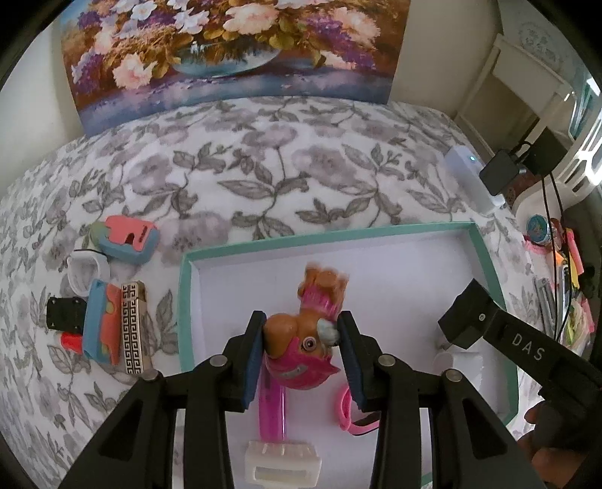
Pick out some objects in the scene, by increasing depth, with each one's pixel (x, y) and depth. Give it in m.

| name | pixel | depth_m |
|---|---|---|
| pink plastic ring | [342, 406] | 0.137 |
| red plastic object | [111, 325] | 0.138 |
| patterned rectangular block | [134, 310] | 0.152 |
| blue and orange eraser | [126, 239] | 0.172 |
| red plastic object | [123, 230] | 0.175 |
| white tray | [403, 279] | 0.196 |

